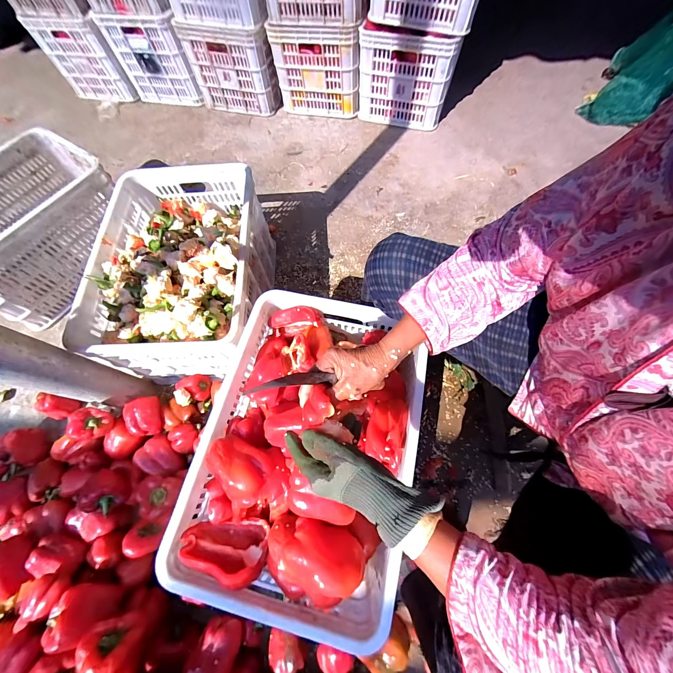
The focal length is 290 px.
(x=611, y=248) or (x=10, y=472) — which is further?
(x=10, y=472)

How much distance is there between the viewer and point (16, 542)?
0.608 metres

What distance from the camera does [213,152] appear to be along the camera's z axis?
47.94 inches

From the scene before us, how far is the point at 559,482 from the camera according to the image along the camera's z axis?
1.317 feet

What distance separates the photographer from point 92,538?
639 millimetres

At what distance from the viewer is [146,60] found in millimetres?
1224

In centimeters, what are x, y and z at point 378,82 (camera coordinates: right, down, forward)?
(16.6, -99.9, 113.1)

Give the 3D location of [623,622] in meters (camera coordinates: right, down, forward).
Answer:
(0.201, 0.201, 0.202)

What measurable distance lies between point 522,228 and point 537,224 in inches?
0.70

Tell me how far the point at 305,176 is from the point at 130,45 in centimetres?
92.7

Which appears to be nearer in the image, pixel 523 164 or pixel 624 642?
pixel 624 642

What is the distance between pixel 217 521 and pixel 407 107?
151.3 cm

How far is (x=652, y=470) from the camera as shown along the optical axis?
0.196 m

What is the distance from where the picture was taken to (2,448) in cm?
71.6

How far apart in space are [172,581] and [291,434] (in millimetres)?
294

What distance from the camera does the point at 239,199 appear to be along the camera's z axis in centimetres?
85.2

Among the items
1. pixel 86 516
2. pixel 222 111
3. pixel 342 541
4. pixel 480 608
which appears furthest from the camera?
pixel 222 111

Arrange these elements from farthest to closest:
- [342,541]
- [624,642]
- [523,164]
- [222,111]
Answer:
[222,111], [523,164], [342,541], [624,642]

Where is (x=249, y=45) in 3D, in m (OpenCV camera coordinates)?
(-0.332, -1.110, 1.101)

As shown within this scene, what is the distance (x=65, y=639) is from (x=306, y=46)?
5.855 feet

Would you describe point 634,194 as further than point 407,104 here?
No

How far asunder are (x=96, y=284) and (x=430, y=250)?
706 mm

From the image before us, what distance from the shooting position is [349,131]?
1.215 meters
